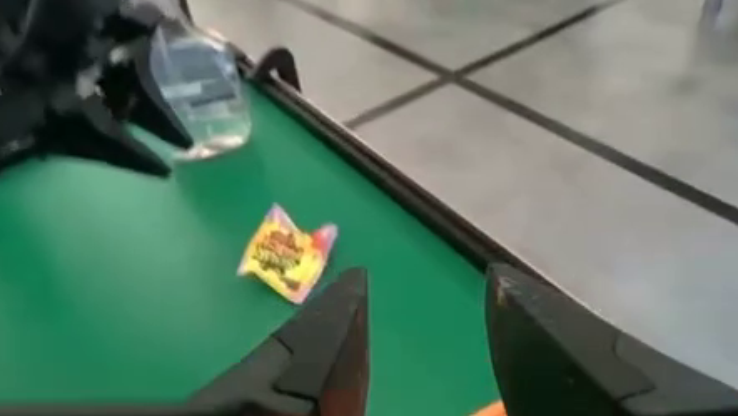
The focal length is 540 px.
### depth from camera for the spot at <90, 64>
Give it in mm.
Depth: 361 mm.

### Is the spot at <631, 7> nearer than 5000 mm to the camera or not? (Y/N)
Y

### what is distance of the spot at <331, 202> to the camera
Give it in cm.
Close to 52.0 cm.

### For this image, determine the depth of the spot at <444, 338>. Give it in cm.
Its depth is about 39.4 cm.

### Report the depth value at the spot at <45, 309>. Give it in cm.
45.1 cm.

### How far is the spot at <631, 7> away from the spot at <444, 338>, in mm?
2855 mm

